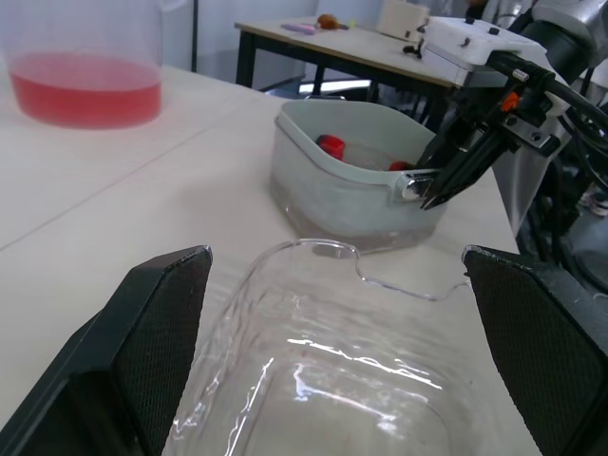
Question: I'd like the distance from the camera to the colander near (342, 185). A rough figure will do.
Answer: Maybe 0.28 metres.

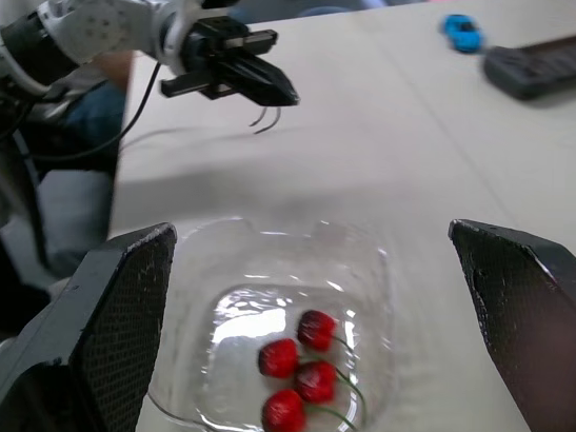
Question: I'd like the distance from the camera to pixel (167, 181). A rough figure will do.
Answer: Maybe 0.46 metres.

